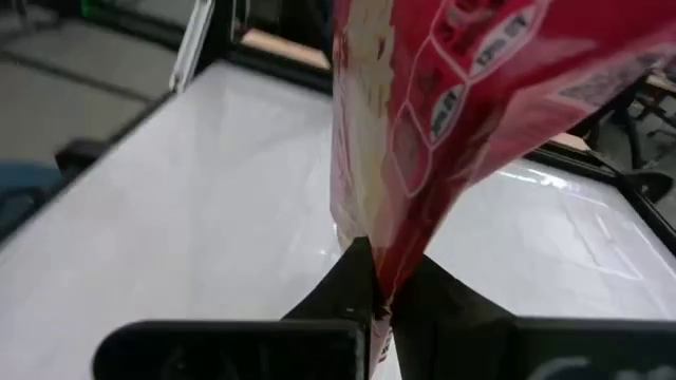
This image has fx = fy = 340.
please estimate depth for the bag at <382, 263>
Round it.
9 cm.
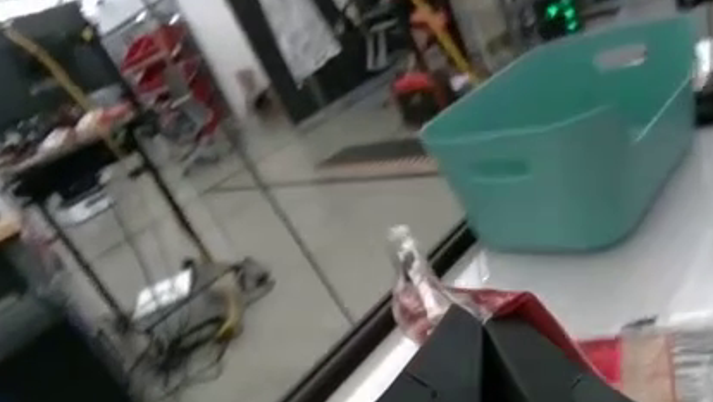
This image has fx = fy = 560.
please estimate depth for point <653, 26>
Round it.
52 cm.
